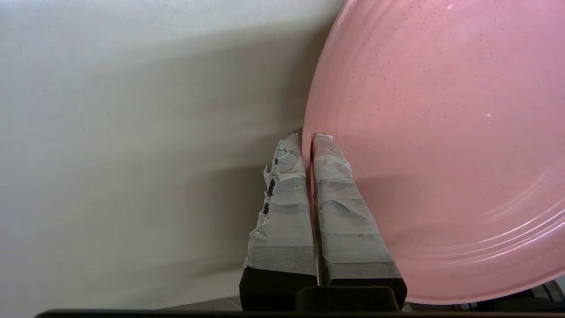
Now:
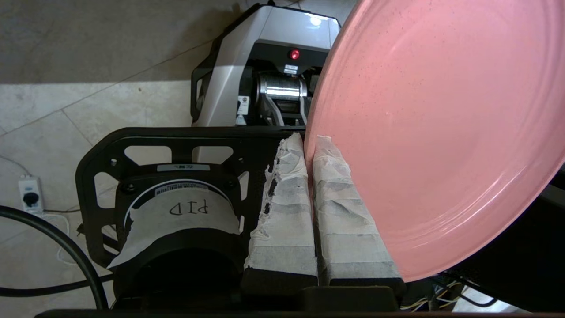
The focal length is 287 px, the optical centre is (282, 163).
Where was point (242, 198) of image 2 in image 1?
out of view
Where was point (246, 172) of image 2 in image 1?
out of view
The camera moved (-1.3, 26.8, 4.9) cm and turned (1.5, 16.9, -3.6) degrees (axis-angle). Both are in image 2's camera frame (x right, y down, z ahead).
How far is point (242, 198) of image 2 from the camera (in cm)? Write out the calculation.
In image 1: out of view, so can't triangulate
Depth by eye: about 26.7 cm
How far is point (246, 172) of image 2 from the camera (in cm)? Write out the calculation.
In image 1: out of view, so can't triangulate
Depth by eye: about 25.8 cm
